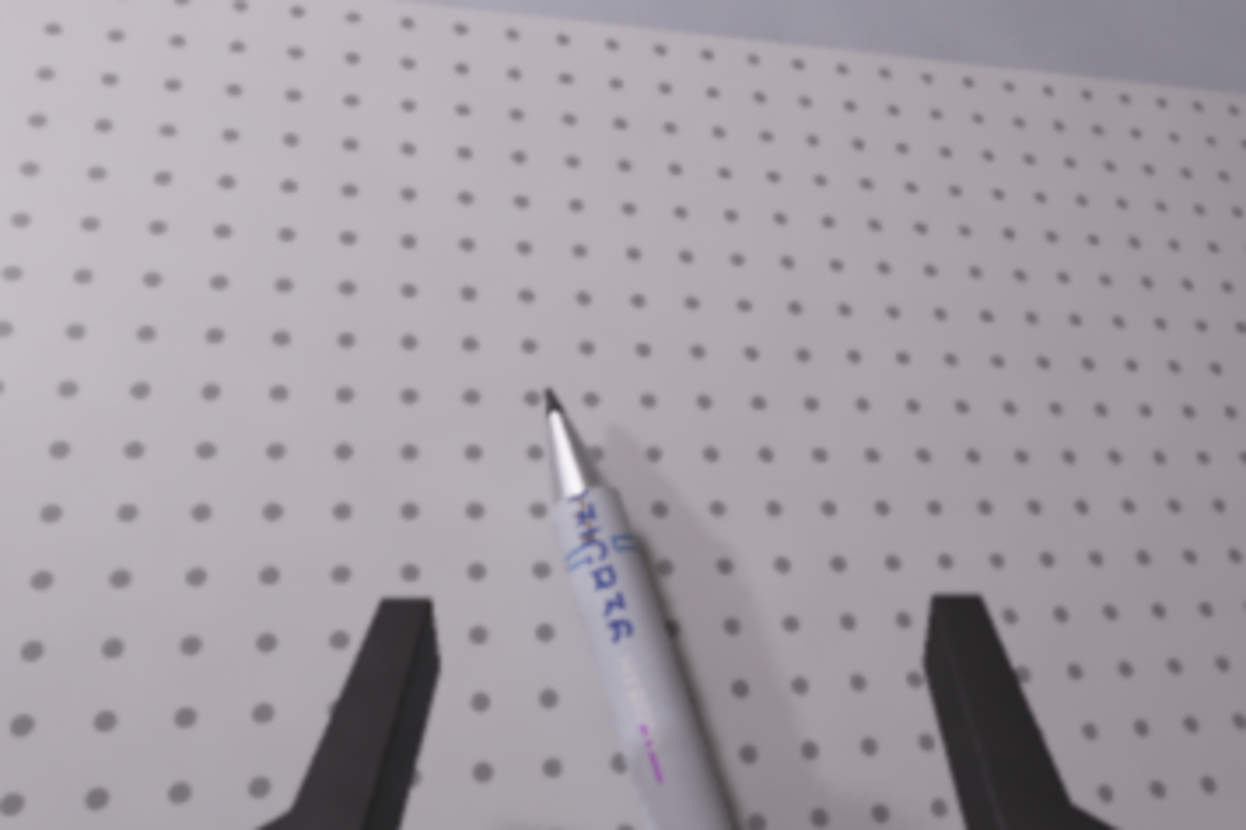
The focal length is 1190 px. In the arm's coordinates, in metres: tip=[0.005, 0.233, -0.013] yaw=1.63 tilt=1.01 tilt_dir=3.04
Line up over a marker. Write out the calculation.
Marker: pixel (663, 747)
Spot straight below the gripper: (640, 679)
Offset right in the image ≈ 0.003 m
Offset up in the image ≈ -0.010 m
Image right, in the arm's axes = (cos(yaw), sin(yaw)) = (cos(1.63), sin(1.63)) = (-0.059, 0.998)
Image up, in the arm's axes = (-sin(yaw), cos(yaw)) = (-0.998, -0.059)
Move = offset right × image right + offset up × image up = 0.003 × (-0.059, 0.998) + (-0.010) × (-0.998, -0.059) = (0.010, 0.004) m
Goal = tip + move = (0.005, 0.233) + (0.010, 0.004) = (0.015, 0.237) m
Length of the move = √(0.010² + 0.004²) = 0.011 m
Lined up before moving (within 0.02 m)? 0.011 < 0.02, so yes
